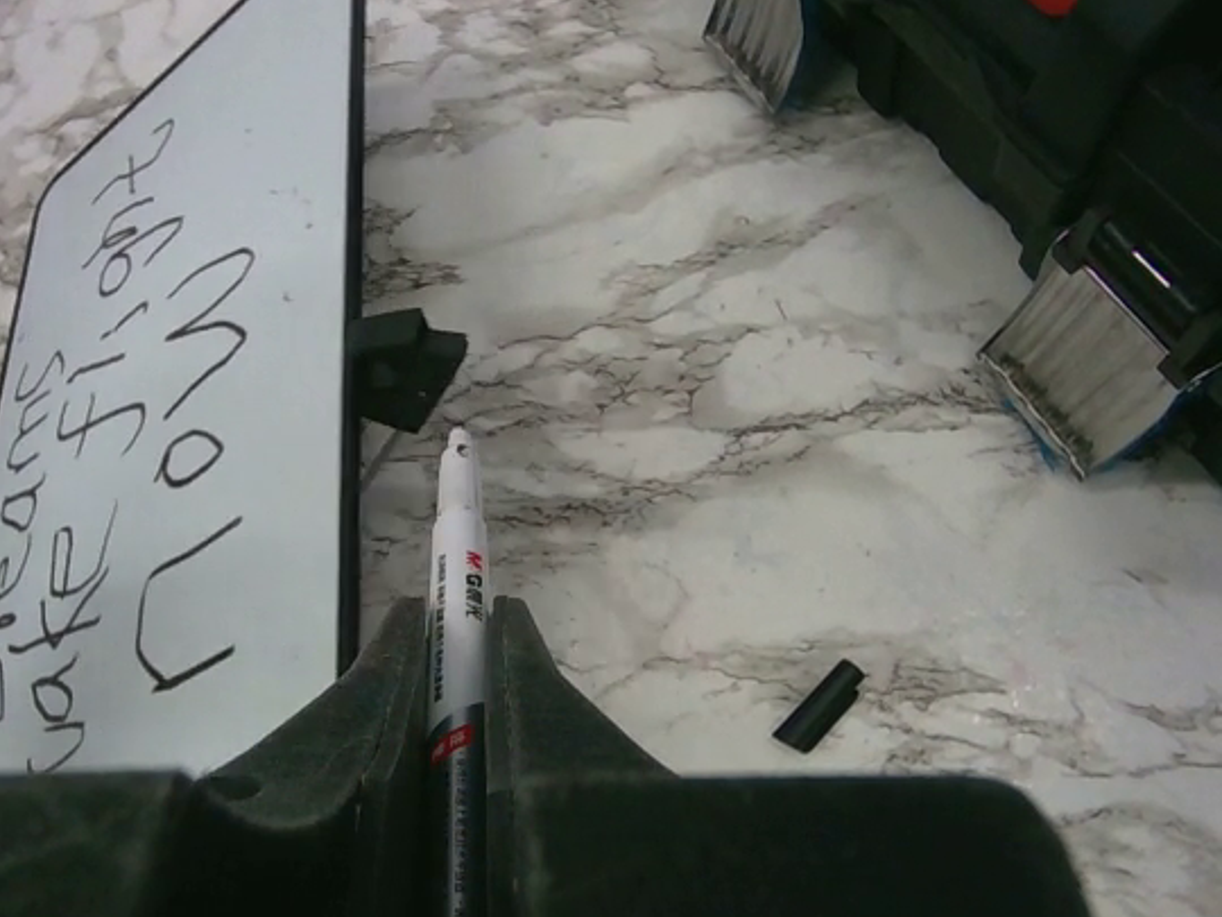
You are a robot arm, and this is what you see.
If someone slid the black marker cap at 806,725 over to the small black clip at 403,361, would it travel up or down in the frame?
Up.
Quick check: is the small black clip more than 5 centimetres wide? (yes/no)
No.
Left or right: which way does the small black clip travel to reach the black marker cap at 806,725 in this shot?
Right.
